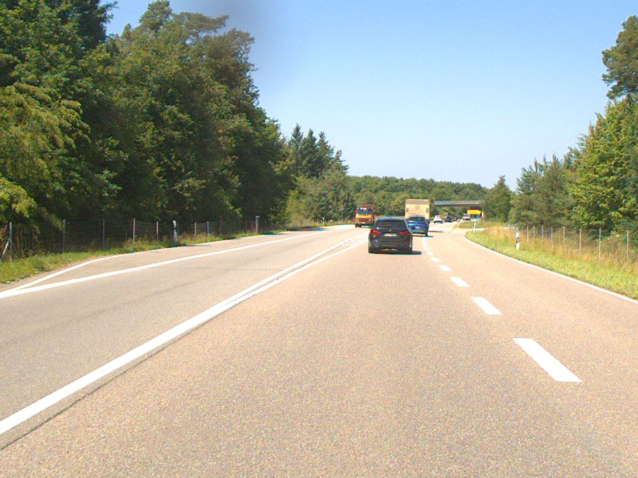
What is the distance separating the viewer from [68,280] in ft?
66.3

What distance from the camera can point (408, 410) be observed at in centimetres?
730

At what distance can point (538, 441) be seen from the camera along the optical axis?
619cm

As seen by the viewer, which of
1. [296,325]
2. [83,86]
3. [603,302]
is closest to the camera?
[296,325]

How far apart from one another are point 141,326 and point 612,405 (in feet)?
22.9

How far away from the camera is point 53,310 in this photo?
1417 centimetres

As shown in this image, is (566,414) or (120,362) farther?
(120,362)

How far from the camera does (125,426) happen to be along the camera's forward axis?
6721 mm

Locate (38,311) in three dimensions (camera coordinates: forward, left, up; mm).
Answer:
(14100, 4162, -1021)

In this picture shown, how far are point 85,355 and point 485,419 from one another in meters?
4.77

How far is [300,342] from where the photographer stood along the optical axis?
36.2ft

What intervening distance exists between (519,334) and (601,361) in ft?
7.42

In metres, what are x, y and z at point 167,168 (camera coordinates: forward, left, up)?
(65.03, 10.54, 4.72)

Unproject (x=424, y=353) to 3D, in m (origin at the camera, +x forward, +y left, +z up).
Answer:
(10.27, -1.19, -1.23)

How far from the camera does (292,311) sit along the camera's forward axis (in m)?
14.5

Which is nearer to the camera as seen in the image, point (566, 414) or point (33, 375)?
point (566, 414)

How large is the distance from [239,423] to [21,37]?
35145 millimetres

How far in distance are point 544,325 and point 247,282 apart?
8626mm

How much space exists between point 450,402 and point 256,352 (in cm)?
317

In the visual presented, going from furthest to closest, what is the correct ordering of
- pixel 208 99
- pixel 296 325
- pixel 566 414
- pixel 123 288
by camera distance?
pixel 208 99 → pixel 123 288 → pixel 296 325 → pixel 566 414

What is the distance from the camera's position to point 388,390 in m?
8.06

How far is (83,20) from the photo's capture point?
48670mm

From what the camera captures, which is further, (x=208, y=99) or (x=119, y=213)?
(x=208, y=99)
